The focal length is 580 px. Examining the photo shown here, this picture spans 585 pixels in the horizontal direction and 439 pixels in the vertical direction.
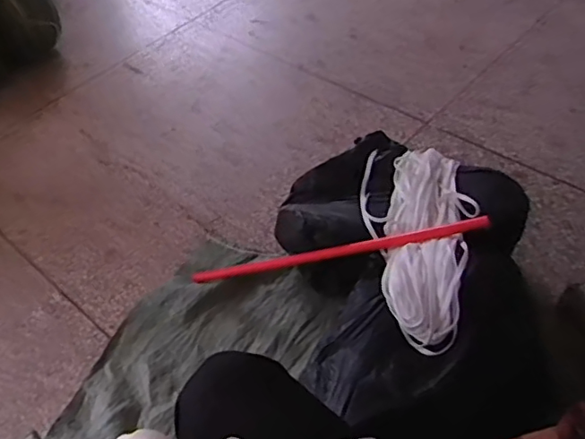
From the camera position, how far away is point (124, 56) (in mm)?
1958

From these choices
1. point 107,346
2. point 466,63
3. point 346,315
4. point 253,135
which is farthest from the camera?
point 466,63

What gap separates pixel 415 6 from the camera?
1.921 metres

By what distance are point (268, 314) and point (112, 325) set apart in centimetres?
32.8

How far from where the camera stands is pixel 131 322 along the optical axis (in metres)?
1.207

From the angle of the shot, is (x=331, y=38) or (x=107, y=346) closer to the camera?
(x=107, y=346)

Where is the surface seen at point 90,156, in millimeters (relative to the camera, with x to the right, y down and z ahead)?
(-555, -173, 1596)

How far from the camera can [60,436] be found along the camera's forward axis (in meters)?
1.050

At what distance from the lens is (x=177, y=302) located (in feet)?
4.028

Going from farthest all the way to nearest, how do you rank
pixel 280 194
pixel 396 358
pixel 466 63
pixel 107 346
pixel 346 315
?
1. pixel 466 63
2. pixel 280 194
3. pixel 107 346
4. pixel 346 315
5. pixel 396 358

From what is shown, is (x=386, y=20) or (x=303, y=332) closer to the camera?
(x=303, y=332)

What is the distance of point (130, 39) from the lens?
2.060 metres

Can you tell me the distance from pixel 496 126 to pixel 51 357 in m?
1.219

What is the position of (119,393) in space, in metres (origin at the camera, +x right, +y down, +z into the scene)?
(-0.325, 0.328, 1.097)

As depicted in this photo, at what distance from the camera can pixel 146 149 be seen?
1588mm

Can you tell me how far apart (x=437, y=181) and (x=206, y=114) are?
795 millimetres

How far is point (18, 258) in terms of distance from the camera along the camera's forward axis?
135.6cm

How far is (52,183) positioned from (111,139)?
20.9 centimetres

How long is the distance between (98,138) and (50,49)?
0.529m

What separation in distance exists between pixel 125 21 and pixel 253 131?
0.885 m

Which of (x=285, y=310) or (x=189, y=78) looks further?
(x=189, y=78)

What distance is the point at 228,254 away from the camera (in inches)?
51.46

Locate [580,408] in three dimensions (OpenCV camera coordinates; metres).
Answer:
(0.205, 0.135, 0.420)
